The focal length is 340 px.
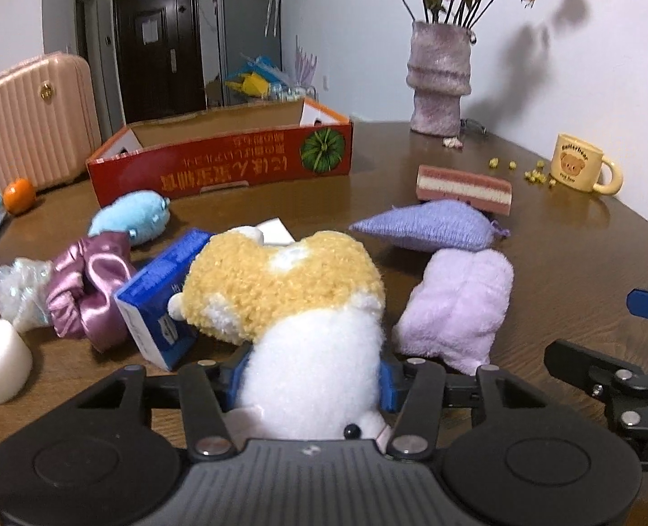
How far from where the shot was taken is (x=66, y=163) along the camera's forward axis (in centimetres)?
43.4

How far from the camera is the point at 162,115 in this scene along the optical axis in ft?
13.239

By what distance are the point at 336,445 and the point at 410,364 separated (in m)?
0.054

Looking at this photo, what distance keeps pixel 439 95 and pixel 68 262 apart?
659 millimetres

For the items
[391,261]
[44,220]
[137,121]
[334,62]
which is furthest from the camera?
[137,121]

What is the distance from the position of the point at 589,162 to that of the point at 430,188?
0.357m

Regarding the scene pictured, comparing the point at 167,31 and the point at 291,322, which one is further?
the point at 167,31

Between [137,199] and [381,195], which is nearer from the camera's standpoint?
[137,199]

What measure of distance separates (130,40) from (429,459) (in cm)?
509.0

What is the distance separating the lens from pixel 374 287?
138mm

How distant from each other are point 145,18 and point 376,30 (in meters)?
3.983

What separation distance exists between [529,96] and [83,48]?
13.526ft

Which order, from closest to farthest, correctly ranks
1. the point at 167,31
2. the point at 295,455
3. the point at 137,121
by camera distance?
the point at 295,455 → the point at 167,31 → the point at 137,121

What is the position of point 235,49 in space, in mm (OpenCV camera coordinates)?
(-759, -1878, 2467)

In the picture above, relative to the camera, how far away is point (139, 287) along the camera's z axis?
16.0 centimetres

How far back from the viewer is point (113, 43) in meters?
3.133

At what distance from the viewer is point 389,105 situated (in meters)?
1.215

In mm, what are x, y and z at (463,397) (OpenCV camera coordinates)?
(45, 43, 96)

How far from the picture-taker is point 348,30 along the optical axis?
1348 millimetres

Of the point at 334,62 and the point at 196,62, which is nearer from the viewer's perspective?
the point at 334,62

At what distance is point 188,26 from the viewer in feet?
11.265

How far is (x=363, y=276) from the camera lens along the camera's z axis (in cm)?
13.8

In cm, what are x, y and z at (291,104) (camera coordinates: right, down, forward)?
(-5.7, -28.4, 56.0)
